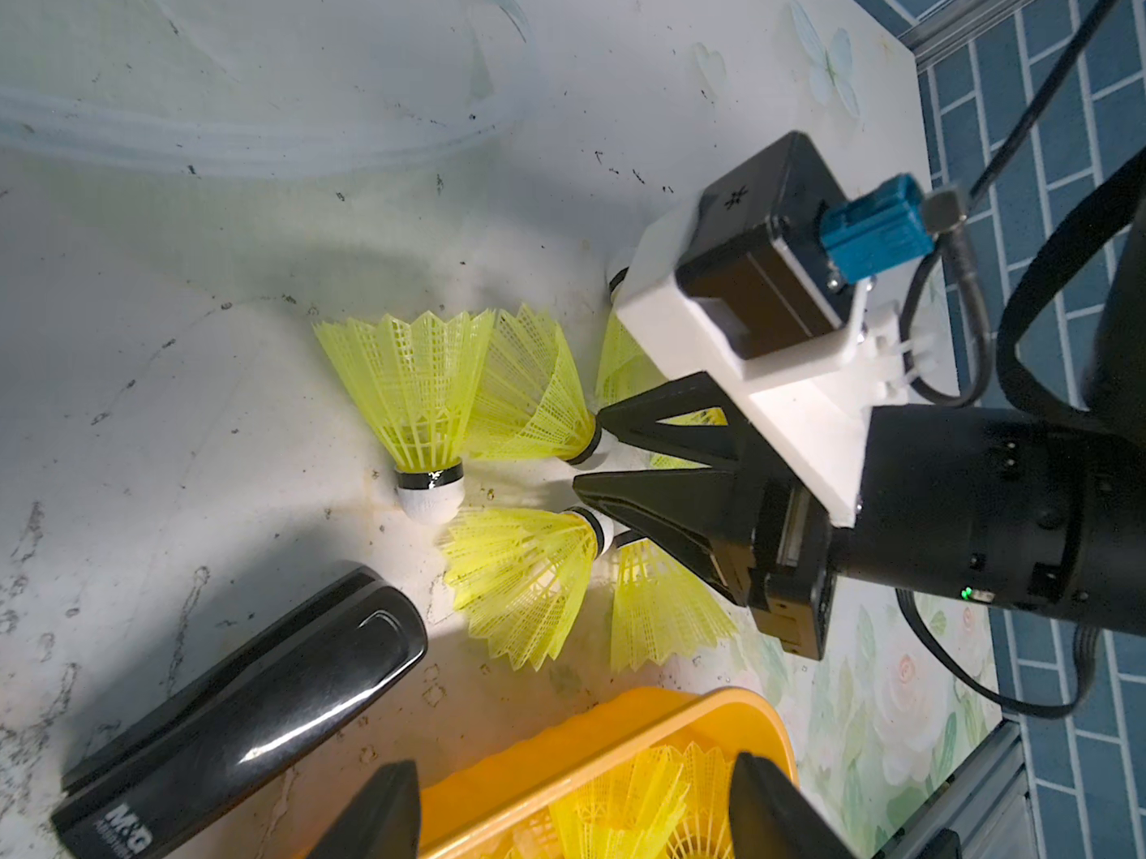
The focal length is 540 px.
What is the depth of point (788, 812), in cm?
7.5
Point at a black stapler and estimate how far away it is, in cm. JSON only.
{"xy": [237, 727], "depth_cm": 15.5}
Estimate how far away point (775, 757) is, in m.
0.260
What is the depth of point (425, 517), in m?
0.224
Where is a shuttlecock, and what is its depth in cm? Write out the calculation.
Pixel: (409, 369)
Opposite edges: (404, 322), (409, 515)
Size in pixels = √((409 − 404)² + (515 − 322)²) = 193 px
Actual size ≈ 7.1 cm
Depth = focal length × actual size ÷ size in pixels = 540 × 7.1 ÷ 193 = 19.9 cm
